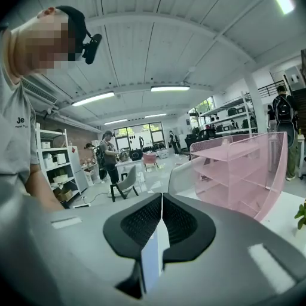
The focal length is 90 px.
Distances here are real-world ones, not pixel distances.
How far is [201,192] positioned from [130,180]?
42.51 inches

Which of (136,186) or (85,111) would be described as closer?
(136,186)

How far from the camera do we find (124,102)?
126.64 inches

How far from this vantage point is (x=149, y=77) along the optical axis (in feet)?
6.779

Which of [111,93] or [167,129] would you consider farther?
[167,129]

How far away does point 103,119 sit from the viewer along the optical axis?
399.7cm

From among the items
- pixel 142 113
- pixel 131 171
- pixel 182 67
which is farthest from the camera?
pixel 142 113

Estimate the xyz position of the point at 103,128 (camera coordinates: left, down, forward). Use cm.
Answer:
(289.2, -139.8, 484.0)

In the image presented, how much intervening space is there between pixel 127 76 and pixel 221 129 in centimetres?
328.5

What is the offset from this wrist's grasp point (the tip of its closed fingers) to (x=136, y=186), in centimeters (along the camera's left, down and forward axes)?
(47.0, 87.0, 233.3)

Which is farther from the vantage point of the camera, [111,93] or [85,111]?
[85,111]

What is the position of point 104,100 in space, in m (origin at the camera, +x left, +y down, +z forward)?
(1.738, -1.815, 2.725)

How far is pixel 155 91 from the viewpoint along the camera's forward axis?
2.839 metres

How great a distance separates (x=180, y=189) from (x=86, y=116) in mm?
4745

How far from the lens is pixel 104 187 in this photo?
2.731 meters

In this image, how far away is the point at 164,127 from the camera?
4.792 metres

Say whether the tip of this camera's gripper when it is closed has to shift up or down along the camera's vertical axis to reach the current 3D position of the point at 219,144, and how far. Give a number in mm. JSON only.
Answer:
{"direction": "up", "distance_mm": 90}

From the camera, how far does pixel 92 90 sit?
203.5 cm

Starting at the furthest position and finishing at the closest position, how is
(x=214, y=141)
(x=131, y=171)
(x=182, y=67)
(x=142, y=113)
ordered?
(x=142, y=113) → (x=182, y=67) → (x=131, y=171) → (x=214, y=141)

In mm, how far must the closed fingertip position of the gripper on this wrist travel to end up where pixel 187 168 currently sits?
584

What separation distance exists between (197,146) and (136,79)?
266.0 cm

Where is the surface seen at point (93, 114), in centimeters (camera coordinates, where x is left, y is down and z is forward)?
(274.6, -170.9, 365.8)

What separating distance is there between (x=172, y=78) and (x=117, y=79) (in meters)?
1.533

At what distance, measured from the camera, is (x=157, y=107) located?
4.175 metres

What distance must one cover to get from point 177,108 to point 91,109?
3.929 metres

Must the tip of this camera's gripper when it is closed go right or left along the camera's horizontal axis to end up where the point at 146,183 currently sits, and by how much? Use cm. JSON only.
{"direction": "left", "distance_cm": 20.6}

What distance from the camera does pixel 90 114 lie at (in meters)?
3.483
